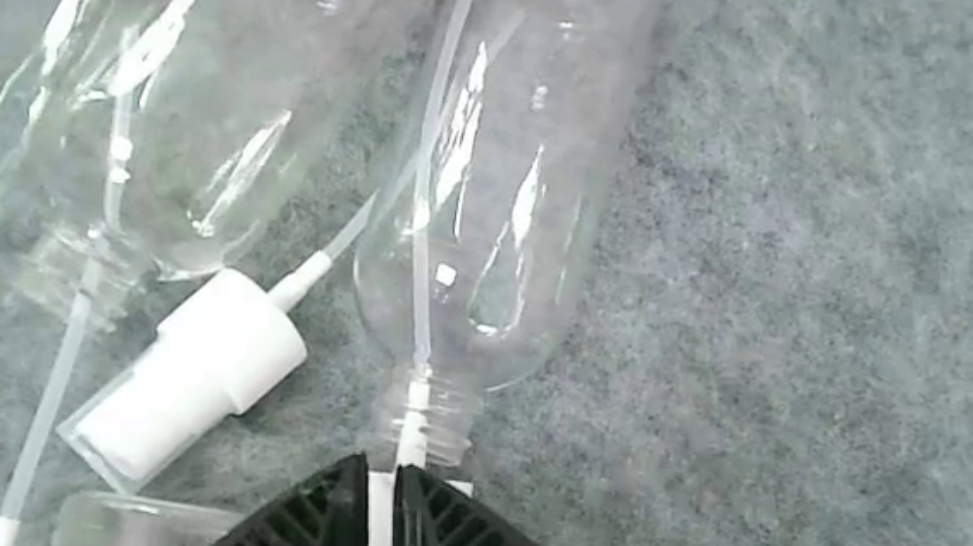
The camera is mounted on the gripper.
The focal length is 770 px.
Pulling the bottle at (x=252, y=52) toward the side edge of the photo it's farthest from: right or left?
Right
Moving sideways at a steady speed, the bottle at (x=252, y=52) would exit the picture slowest by heading which way, left or right?
Right
